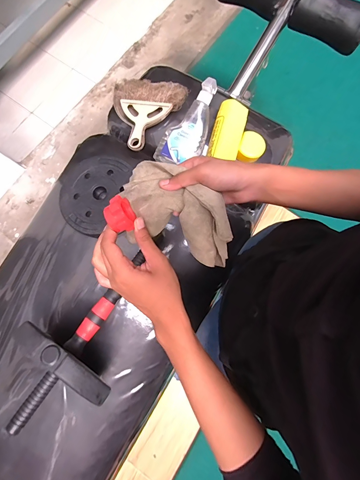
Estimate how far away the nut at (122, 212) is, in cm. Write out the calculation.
Edge pixels: (113, 197), (130, 231)
True span: about 4.3 cm
Span in the image = sqrt((130 - 113)^2 + (231 - 197)^2) = 38 px
Focal length: about 270 px
Distance from the camera = focal length * true span / span in the image = 270 * 4.3 / 38 = 30.6 cm
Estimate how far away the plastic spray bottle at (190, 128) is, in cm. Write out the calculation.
Edge pixels: (213, 78), (163, 162)
True span: about 22.6 cm
Span in the image = sqrt((213 - 163)^2 + (162 - 78)^2) = 98 px
Distance from the camera = focal length * true span / span in the image = 270 * 22.6 / 98 = 62.3 cm
